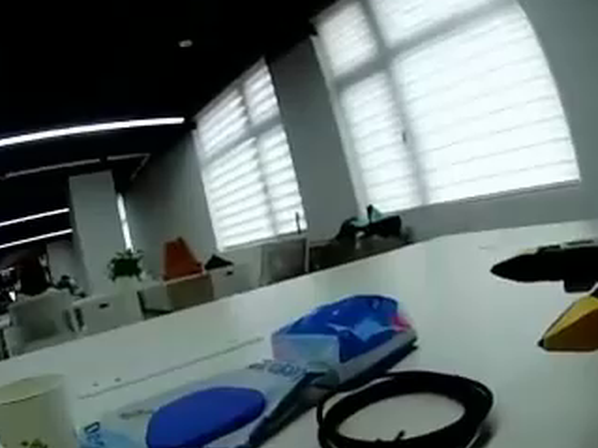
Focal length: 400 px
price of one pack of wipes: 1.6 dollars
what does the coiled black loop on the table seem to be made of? it looks like it's made of flexible rubber or plastic.
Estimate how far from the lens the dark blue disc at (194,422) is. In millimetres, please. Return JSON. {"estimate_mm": 292}
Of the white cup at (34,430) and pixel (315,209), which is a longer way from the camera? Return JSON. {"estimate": "pixel (315,209)"}
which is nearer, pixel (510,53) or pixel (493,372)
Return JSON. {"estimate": "pixel (493,372)"}
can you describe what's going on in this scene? it's an open indoor space that looks like an office, with a white table up close holding a few items like packets, a cup and a coiled black loop. behind it are more desks, chairs and a plant, with big bright windows along the wall. the ceiling is dark with long strip lights.
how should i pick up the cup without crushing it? gently, with a light grip
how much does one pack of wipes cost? 1.6 dollars
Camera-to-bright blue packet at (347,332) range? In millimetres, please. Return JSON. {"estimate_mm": 368}
